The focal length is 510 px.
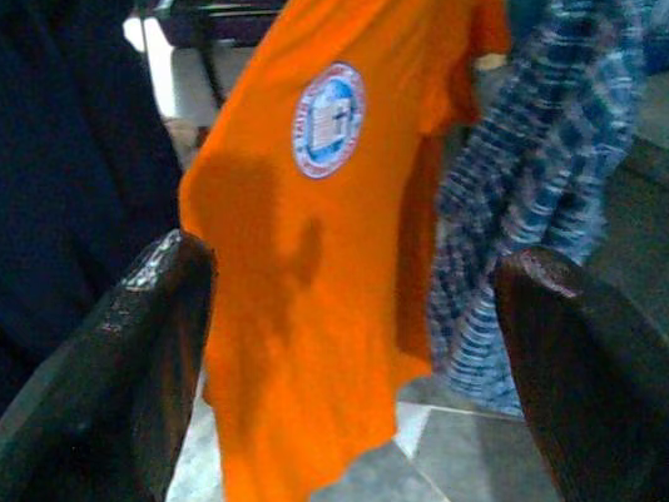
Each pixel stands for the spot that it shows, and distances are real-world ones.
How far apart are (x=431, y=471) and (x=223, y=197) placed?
680 mm

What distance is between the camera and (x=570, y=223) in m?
0.315

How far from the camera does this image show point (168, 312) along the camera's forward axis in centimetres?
7.1

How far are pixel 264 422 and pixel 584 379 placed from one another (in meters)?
0.361

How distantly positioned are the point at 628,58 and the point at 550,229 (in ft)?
0.346

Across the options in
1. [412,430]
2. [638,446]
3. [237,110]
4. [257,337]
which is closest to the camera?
[638,446]

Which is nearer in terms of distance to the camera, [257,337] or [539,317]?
[539,317]

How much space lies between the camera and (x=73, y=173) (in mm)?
340

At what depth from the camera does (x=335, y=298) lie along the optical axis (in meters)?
0.437

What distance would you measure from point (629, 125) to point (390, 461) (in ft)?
2.181

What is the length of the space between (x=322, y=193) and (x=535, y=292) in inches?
11.01

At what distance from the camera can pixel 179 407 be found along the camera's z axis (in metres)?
0.080

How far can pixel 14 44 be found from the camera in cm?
28.7

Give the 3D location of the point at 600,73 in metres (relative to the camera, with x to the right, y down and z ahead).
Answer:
(0.148, -0.099, 0.284)

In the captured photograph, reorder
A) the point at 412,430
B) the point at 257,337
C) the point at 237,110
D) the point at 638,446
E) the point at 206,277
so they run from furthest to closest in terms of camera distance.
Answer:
the point at 412,430, the point at 257,337, the point at 237,110, the point at 206,277, the point at 638,446

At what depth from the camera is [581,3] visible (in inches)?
11.55

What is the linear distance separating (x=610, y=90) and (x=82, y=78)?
0.327 metres

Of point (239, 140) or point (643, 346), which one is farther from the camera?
point (239, 140)

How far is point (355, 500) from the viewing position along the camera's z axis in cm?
76.3

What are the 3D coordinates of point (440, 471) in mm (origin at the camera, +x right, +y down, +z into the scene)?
(164, 342, 797)

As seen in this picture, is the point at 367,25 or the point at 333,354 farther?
the point at 333,354

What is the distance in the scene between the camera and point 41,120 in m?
0.310

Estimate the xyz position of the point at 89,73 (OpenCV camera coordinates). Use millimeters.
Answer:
(-167, -122, 335)
